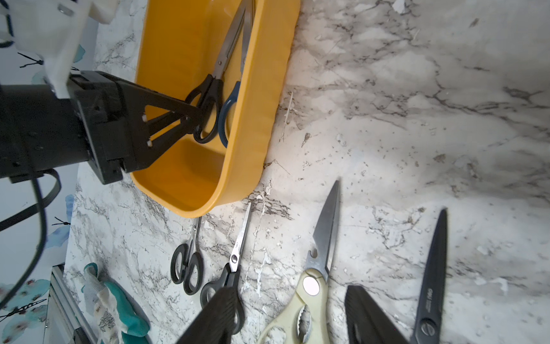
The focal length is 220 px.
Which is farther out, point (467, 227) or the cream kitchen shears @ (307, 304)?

The cream kitchen shears @ (307, 304)

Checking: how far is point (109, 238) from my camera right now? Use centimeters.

41.6 cm

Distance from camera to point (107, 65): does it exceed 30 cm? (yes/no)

Yes

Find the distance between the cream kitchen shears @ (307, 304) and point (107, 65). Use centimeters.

53.9 cm

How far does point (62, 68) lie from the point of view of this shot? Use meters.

0.145 m

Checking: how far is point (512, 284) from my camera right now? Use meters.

0.124 m

